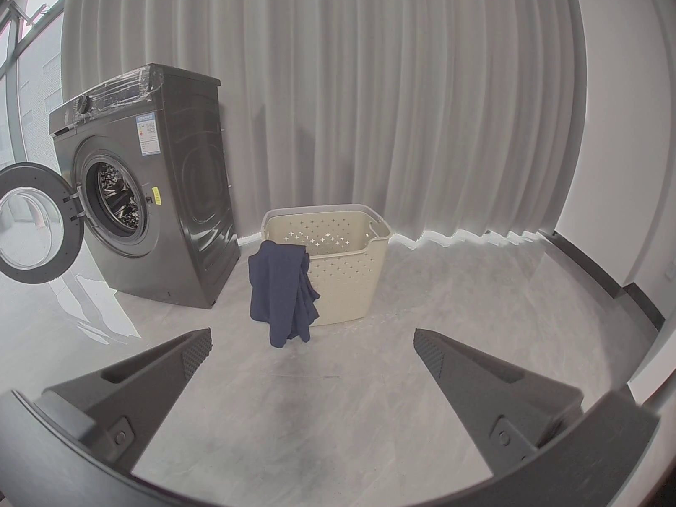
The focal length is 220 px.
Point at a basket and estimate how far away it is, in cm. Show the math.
Location: (347, 239)
Edge pixels: (325, 206), (332, 323)
Apparent size = sqrt((332 - 325)^2 + (323 - 206)^2) = 117 px
True size: about 41.6 cm
Distance = focal length * true size / apparent size = 220 * 41.6 / 117 = 78.2 cm
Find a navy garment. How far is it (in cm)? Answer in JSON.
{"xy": [282, 297], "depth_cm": 56.0}
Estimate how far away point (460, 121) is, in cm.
91.1
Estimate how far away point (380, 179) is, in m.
1.062
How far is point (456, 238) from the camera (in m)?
1.199
